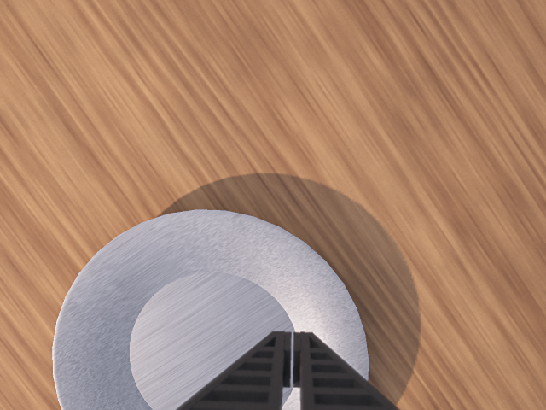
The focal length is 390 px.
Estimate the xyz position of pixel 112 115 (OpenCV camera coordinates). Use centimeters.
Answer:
(-11.3, -6.3, 28.1)

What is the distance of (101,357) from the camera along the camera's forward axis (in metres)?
0.286

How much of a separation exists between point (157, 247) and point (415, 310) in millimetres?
188

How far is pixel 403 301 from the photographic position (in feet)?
0.919

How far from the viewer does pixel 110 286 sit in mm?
278

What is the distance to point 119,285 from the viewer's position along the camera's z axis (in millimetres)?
279

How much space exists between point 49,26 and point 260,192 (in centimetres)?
18.5

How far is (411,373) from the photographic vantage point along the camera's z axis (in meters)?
0.284

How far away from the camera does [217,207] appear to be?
28.2 cm

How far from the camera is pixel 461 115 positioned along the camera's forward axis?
266 mm

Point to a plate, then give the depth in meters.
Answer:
(193,310), 0.286 meters

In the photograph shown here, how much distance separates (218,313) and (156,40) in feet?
0.644

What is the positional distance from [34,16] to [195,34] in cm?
11.3

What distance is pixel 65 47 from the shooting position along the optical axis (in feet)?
0.916

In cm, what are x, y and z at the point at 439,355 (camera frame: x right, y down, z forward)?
(12.1, 10.9, 28.2)
